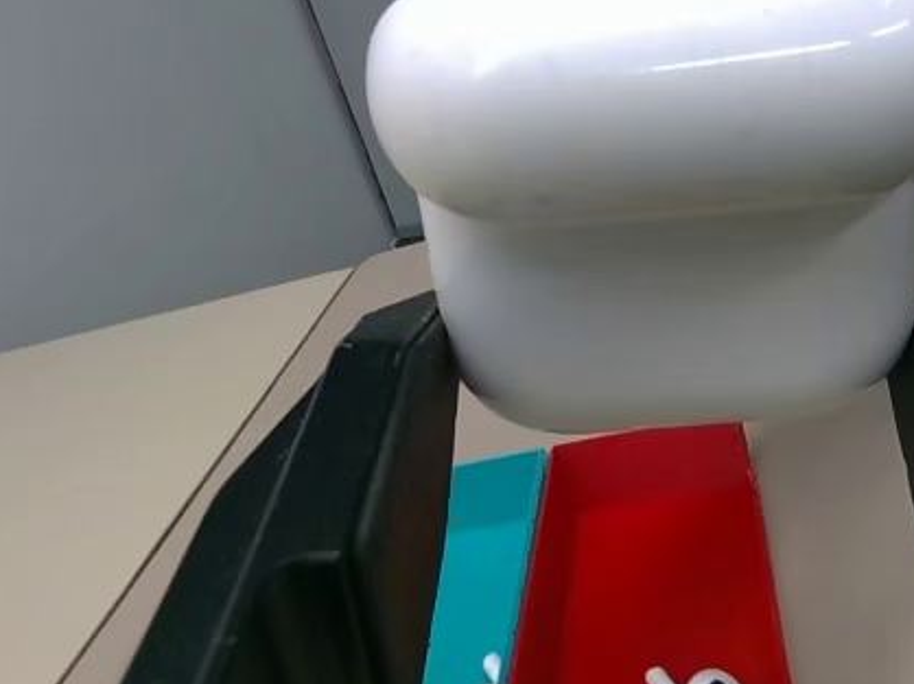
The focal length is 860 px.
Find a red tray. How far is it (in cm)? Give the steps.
Position in the image: (600, 604)
Endpoints: (525, 597), (772, 594)
Size in the image = sqrt((772 - 525)**2 + (597 - 594)**2) = 247 px
Physical size ~ 7.7 cm
Depth = focal length * physical size / size in the image = 860 * 7.7 / 247 = 26.8 cm
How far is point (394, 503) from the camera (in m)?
0.066
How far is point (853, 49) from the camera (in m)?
0.065
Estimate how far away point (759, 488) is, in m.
0.320
